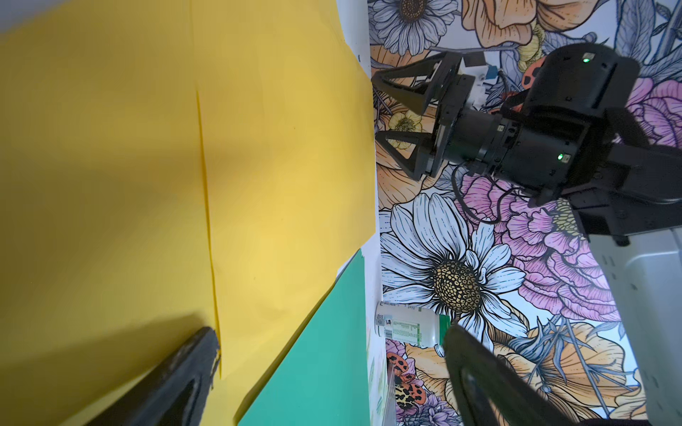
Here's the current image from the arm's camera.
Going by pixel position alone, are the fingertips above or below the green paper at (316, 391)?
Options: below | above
above

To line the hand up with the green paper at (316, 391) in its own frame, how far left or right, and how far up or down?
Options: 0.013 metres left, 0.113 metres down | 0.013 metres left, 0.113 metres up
0.013 metres left, 0.113 metres down

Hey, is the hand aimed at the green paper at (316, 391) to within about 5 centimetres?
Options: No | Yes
No

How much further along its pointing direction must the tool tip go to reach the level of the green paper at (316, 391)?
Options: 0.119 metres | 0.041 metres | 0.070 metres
0.041 metres

